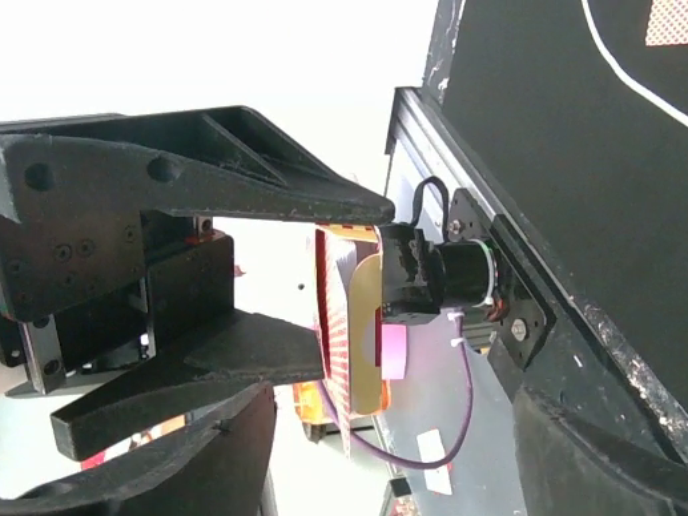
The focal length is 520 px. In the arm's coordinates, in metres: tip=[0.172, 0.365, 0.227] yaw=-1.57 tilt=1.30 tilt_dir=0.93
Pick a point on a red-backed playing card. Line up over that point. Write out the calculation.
Red-backed playing card: pixel (679, 20)
Spot straight below the gripper: right of the image
Gap right in the image ≈ -0.115 m
Gap up in the image ≈ 0.147 m
Image right, in the arm's axes = (cos(yaw), sin(yaw)) = (cos(-1.57), sin(-1.57)) = (0.001, -1.000)
Image up, in the arm's axes = (-sin(yaw), cos(yaw)) = (1.000, 0.001)
Move = gap right × image right + gap up × image up = -0.115 × (0.001, -1.000) + 0.147 × (1.000, 0.001) = (0.147, 0.115) m
New position = tip + move = (0.172, 0.365) + (0.147, 0.115) = (0.319, 0.480) m
Length of the move = √(0.147² + 0.115²) = 0.187 m
Lined up before moving (within 0.02 m)? 0.187 ≥ 0.02, so no
